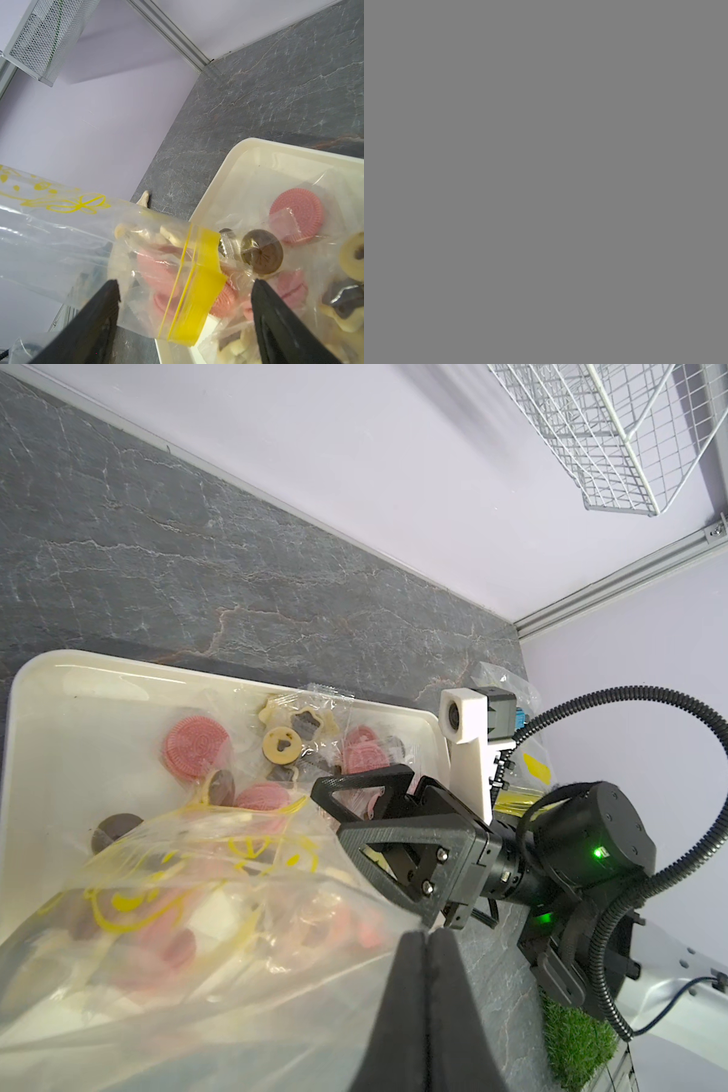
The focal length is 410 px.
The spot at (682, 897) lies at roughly 63.2 cm from the camera.
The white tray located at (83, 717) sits 27.6 cm from the camera.
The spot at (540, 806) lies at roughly 26.2 cm from the camera.
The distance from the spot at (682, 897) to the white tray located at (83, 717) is 84.3 cm.
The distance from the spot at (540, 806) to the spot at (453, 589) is 48.3 cm.
